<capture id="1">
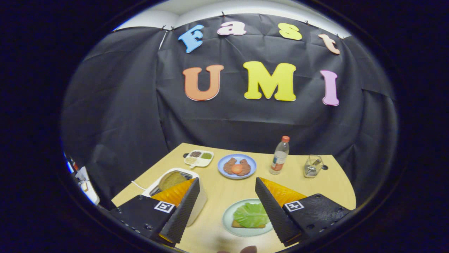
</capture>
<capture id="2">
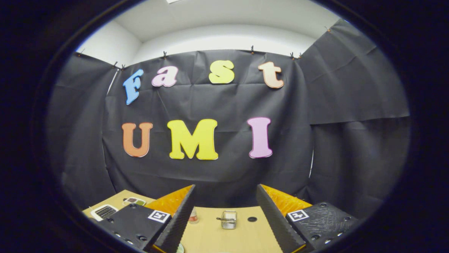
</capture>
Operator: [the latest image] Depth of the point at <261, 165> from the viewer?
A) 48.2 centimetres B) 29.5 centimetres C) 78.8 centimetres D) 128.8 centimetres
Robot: C)
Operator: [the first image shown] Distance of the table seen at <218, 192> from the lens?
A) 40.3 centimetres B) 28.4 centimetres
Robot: A)
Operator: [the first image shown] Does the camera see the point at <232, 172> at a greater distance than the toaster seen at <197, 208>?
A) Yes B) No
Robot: A)
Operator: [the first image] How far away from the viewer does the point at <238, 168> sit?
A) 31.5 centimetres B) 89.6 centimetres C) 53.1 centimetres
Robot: C)
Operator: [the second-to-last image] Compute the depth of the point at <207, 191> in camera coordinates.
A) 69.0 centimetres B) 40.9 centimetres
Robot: B)
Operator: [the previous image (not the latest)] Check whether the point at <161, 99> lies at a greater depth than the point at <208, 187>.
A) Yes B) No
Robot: A)
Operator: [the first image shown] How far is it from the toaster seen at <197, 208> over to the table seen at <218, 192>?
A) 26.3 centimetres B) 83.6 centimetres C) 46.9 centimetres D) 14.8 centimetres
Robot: D)
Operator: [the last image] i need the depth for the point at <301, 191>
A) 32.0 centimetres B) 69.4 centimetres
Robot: B)
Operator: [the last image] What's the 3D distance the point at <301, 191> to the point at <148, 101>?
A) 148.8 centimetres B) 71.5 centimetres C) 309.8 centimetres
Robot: A)
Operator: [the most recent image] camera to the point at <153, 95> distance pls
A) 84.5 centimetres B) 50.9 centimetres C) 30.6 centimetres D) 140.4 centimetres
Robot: A)
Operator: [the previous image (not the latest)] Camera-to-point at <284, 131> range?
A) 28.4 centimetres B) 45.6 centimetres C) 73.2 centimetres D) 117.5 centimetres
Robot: C)
